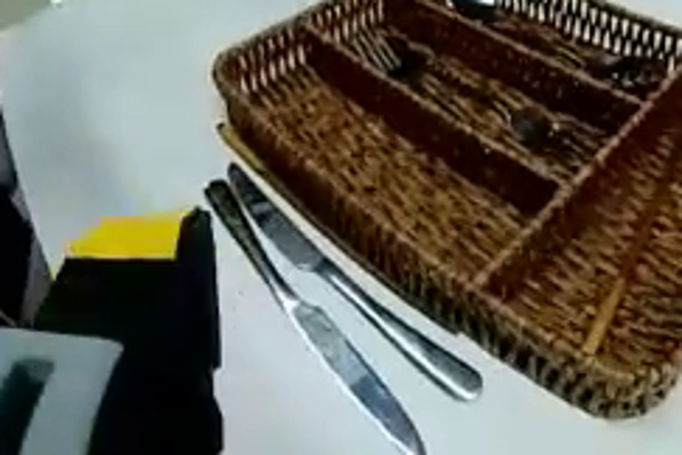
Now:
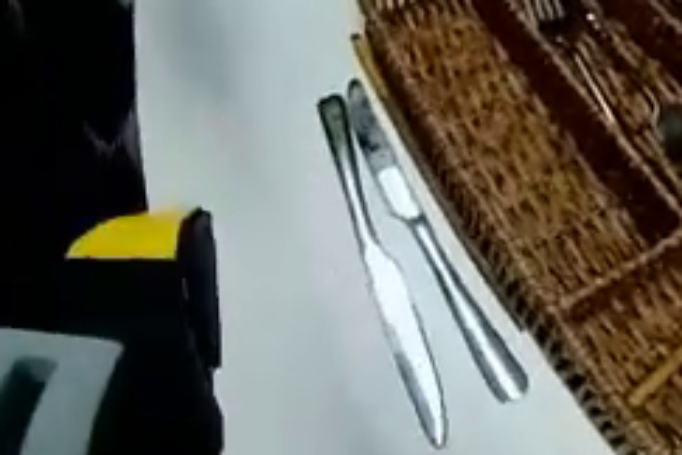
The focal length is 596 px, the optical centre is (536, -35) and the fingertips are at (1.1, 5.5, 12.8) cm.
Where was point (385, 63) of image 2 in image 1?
[255, 136]
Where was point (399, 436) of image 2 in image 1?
out of view
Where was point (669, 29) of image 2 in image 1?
[500, 46]
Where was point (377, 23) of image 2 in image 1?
[240, 101]
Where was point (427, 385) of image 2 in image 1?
[389, 409]
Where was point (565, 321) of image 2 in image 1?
[490, 295]
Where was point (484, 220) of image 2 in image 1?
[387, 238]
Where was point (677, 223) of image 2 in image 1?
[556, 187]
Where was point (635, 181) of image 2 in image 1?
[508, 169]
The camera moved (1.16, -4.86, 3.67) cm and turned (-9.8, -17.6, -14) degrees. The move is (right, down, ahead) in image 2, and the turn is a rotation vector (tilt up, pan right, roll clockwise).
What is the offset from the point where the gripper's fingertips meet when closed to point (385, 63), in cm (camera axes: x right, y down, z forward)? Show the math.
Same point in image 1: (255, 136)
Lens distortion: too large to triangulate
Depth by eye ~ 36.8 cm
Right of the camera ~ -9.6 cm
Down from the camera ~ 6.3 cm
From the fingertips = (right, down, depth) - fingertips = (-9.6, 6.3, 36.8) - (1.1, 5.5, 12.8) = (-10.7, 0.8, 24.0) cm
Between the fingers? no
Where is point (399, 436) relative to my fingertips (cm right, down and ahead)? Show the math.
Same point in image 1: out of view, so can't triangulate
Depth by eye ~ 21.0 cm
Right of the camera ~ -6.5 cm
Down from the camera ~ 22.4 cm
From the fingertips = (right, down, depth) - fingertips = (-6.5, 22.4, 21.0) - (1.1, 5.5, 12.8) = (-7.6, 16.9, 8.2) cm
Between the fingers? no
